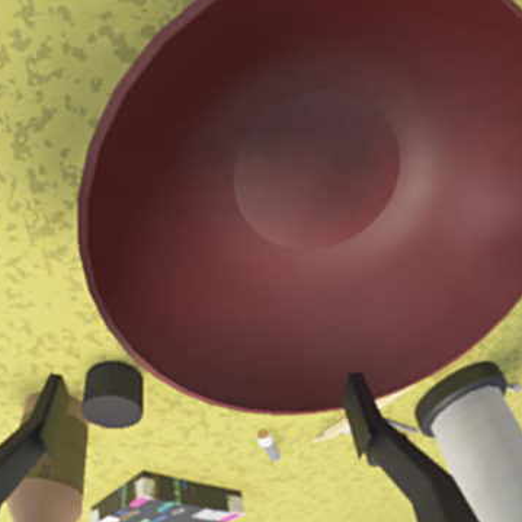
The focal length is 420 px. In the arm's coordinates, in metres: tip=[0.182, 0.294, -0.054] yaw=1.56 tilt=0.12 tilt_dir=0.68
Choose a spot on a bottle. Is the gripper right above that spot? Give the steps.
Bottle: at (51, 489)
Where the gripper would land: (197, 309)
Error right in the picture ~ -0.089 m
Error up in the picture ~ -0.099 m
Picture right, in the arm's axes = (cos(yaw), sin(yaw)) = (cos(1.56), sin(1.56)) = (0.011, 1.000)
Picture up, in the arm's axes = (-sin(yaw), cos(yaw)) = (-1.000, 0.011)
Move = error right * picture right + error up * picture up = -0.089 * (0.011, 1.000) + (-0.099) * (-1.000, 0.011) = (0.098, -0.090) m
Goal = tip + move = (0.182, 0.294) + (0.098, -0.090) = (0.280, 0.204) m
Distance to move = sqrt(0.098**2 + (-0.090)**2) = 0.133 m
Lined up (within 0.02 m)? 0.133 >= 0.02, so no
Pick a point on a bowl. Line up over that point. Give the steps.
Bowl: at (326, 179)
Where the gripper would land: (197, 309)
Error right in the picture ~ 0.059 m
Error up in the picture ~ 0.048 m
Picture right, in the arm's axes = (cos(yaw), sin(yaw)) = (cos(1.56), sin(1.56)) = (0.011, 1.000)
Picture up, in the arm's axes = (-sin(yaw), cos(yaw)) = (-1.000, 0.011)
Move = error right * picture right + error up * picture up = 0.059 * (0.011, 1.000) + 0.048 * (-1.000, 0.011) = (-0.047, 0.060) m
Goal = tip + move = (0.182, 0.294) + (-0.047, 0.060) = (0.135, 0.354) m
Distance to move = sqrt((-0.047)**2 + 0.060**2) = 0.076 m
Lined up already (within 0.02 m)? 0.076 >= 0.02, so no
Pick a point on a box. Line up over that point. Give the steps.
Box: at (165, 508)
Where the gripper would land: (197, 309)
Error right in the picture ~ -0.034 m
Error up in the picture ~ -0.246 m
Picture right, in the arm's axes = (cos(yaw), sin(yaw)) = (cos(1.56), sin(1.56)) = (0.011, 1.000)
Picture up, in the arm's axes = (-sin(yaw), cos(yaw)) = (-1.000, 0.011)
Move = error right * picture right + error up * picture up = -0.034 * (0.011, 1.000) + (-0.246) * (-1.000, 0.011) = (0.246, -0.037) m
Goal = tip + move = (0.182, 0.294) + (0.246, -0.037) = (0.428, 0.257) m
Distance to move = sqrt(0.246**2 + (-0.037)**2) = 0.249 m
Lined up already (within 0.02 m)? 0.249 >= 0.02, so no
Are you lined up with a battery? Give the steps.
Battery: at (268, 444)
Where the gripper would land: (197, 309)
Error right in the picture ~ 0.053 m
Error up in the picture ~ -0.166 m
Picture right, in the arm's axes = (cos(yaw), sin(yaw)) = (cos(1.56), sin(1.56)) = (0.011, 1.000)
Picture up, in the arm's axes = (-sin(yaw), cos(yaw)) = (-1.000, 0.011)
Move = error right * picture right + error up * picture up = 0.053 * (0.011, 1.000) + (-0.166) * (-1.000, 0.011) = (0.167, 0.051) m
Goal = tip + move = (0.182, 0.294) + (0.167, 0.051) = (0.349, 0.345) m
Distance to move = sqrt(0.167**2 + 0.051**2) = 0.175 m
Lined up (within 0.02 m)? 0.175 >= 0.02, so no
